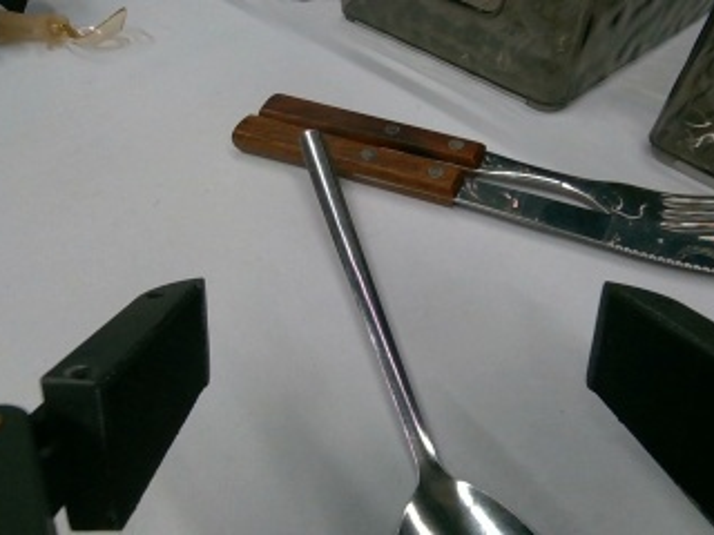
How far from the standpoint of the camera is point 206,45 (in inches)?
10.83

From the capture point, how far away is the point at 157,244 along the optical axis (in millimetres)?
178

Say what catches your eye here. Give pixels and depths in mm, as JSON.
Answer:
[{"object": "slim steel spoon", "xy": [369, 302], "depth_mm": 153}, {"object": "serrated knife", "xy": [567, 219], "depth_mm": 165}, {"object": "fork", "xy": [547, 177], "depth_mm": 178}]

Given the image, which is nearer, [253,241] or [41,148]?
[253,241]

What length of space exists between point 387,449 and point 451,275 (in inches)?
2.39

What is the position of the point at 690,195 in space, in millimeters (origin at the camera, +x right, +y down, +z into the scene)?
(120, -26, 175)

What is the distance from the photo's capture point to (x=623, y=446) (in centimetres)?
12.2

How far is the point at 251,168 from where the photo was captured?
0.20 m

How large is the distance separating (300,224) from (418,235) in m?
0.04

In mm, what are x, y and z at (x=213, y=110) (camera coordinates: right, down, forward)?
(-69, -76, 231)

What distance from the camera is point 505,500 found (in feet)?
0.38

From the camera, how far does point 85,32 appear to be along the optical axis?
0.29 m

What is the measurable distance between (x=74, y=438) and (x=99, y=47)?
0.29 meters

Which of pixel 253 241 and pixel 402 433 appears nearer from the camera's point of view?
pixel 402 433

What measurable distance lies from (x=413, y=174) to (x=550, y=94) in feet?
0.26

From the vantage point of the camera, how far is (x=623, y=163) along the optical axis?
7.37 inches

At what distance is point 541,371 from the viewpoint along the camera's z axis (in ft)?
0.45

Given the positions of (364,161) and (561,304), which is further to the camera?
(364,161)
